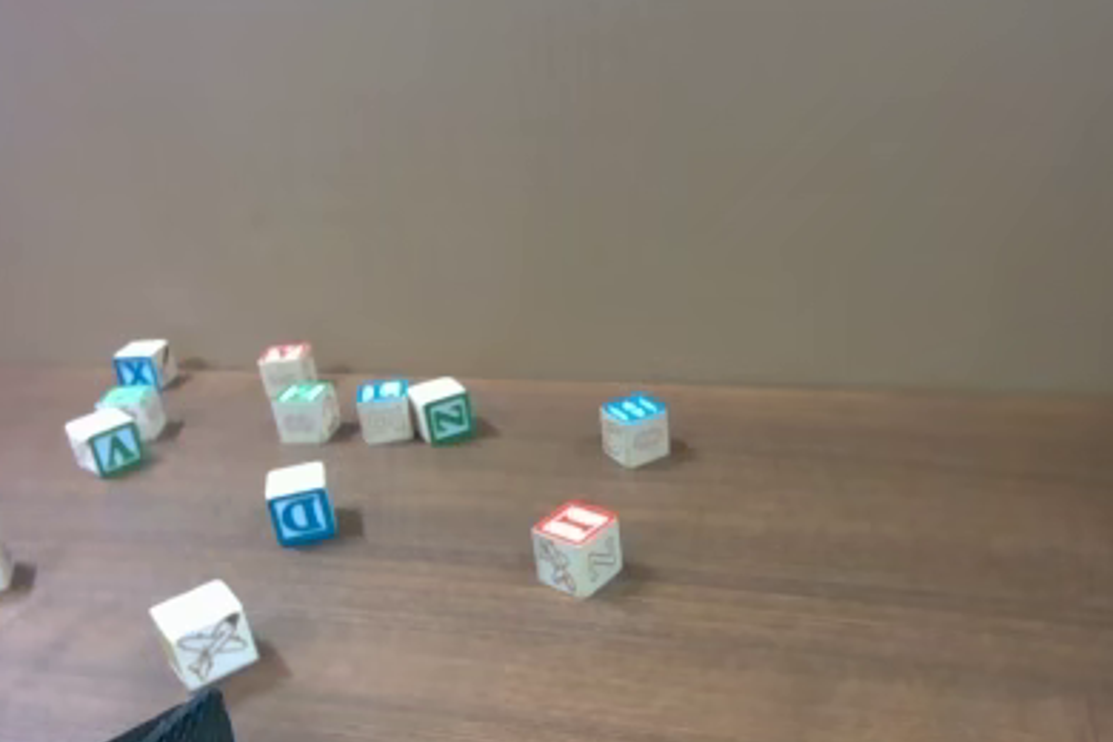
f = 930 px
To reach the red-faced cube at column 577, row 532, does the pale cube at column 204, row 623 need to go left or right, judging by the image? Right.
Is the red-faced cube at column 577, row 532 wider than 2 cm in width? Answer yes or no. Yes.
